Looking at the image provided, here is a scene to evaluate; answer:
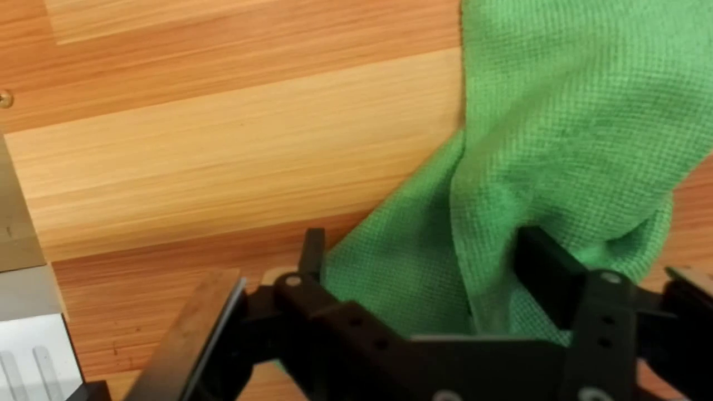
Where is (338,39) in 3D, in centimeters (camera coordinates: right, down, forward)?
(-0.7, -6.6, 16.7)

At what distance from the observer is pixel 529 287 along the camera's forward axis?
150 mm

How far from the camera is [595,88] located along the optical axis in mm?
146

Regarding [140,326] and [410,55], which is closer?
[410,55]

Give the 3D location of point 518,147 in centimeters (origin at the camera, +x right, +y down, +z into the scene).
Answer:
(6.0, -1.9, 14.9)

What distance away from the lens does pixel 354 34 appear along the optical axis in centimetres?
16.7

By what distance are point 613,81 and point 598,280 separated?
0.08 metres

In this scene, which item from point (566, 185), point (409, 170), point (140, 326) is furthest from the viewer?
point (140, 326)

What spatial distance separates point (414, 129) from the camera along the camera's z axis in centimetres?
17.4

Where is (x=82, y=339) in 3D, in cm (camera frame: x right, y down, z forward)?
(-13.4, 6.8, 20.0)

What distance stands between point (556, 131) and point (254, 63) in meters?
0.12

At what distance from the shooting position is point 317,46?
168 millimetres

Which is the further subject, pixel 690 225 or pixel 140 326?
pixel 140 326

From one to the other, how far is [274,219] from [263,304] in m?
0.07

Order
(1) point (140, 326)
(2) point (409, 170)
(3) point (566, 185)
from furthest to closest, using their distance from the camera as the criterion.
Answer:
1. (1) point (140, 326)
2. (2) point (409, 170)
3. (3) point (566, 185)

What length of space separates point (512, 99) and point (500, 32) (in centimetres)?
2.7

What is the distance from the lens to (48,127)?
0.589 ft

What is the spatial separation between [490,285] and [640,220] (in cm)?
6.0

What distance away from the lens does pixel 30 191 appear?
0.610 feet

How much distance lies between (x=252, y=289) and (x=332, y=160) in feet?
0.24

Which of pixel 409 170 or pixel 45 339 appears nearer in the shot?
pixel 409 170

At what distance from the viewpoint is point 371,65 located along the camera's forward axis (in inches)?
6.65

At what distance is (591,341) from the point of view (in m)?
0.08
